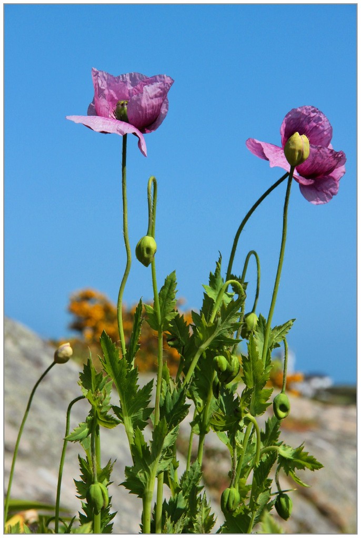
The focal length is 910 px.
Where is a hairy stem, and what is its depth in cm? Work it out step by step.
Pixel: (280, 266)
Edge pixels: (263, 364), (292, 166)
Size in pixels = √((292 − 263)² + (364 − 166)²) = 200 px
Physical size ≈ 14.5 cm
Depth = focal length × physical size / size in pixels = 910 × 14.5 / 200 = 66.0 cm
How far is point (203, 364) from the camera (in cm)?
68.4
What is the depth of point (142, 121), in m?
0.667
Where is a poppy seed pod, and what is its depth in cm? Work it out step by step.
Pixel: (297, 149)
Edge pixels: (293, 165), (300, 134)
Size in pixels = √((300 − 293)² + (165 − 134)²) = 32 px
Physical size ≈ 2.3 cm
Depth = focal length × physical size / size in pixels = 910 × 2.3 / 32 = 65.4 cm
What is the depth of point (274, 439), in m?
0.708
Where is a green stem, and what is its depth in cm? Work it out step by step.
Pixel: (127, 247)
Edge pixels: (122, 352), (125, 134)
Size in pixels = √((125 − 122)² + (352 − 134)²) = 218 px
Physical size ≈ 15.5 cm
Depth = focal length × physical size / size in pixels = 910 × 15.5 / 218 = 64.7 cm
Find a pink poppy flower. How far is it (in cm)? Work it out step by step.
Pixel: (126, 103)
Edge pixels: (66, 117), (167, 97)
Size in pixels = √((167 − 66)² + (117 − 97)²) = 103 px
Physical size ≈ 7.6 cm
Depth = focal length × physical size / size in pixels = 910 × 7.6 / 103 = 67.1 cm
